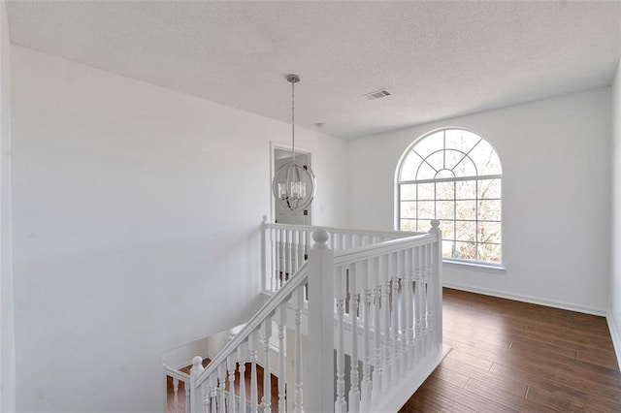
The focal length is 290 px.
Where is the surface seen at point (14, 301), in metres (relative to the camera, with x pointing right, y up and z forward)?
(-2.44, -0.78, 2.37)

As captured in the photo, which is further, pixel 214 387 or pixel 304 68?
pixel 304 68

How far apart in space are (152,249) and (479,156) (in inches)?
180

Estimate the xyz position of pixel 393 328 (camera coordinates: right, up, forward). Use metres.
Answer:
(0.55, -0.81, 1.93)

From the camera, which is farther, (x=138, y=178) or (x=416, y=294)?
(x=138, y=178)

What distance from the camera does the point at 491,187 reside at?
421cm

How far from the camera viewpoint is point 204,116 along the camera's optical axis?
364 centimetres

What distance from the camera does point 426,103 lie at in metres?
3.72

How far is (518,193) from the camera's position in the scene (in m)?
3.87

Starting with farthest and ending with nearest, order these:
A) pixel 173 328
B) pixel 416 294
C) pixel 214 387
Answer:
1. pixel 173 328
2. pixel 416 294
3. pixel 214 387

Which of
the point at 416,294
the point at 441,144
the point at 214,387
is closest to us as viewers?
the point at 214,387

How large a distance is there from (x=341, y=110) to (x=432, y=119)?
1.51 metres

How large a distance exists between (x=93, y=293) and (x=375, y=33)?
345 cm

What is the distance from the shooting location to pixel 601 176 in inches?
129

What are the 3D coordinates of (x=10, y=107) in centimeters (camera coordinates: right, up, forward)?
(-247, 82, 237)

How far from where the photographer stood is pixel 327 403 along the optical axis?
1.34 m

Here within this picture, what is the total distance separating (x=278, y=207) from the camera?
5969mm

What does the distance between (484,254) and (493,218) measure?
0.54 meters

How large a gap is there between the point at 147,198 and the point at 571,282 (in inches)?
199

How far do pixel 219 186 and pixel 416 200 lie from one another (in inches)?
129

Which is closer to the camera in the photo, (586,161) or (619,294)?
(619,294)

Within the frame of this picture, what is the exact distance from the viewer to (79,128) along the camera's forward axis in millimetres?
2740

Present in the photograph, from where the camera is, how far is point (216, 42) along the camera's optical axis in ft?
7.77
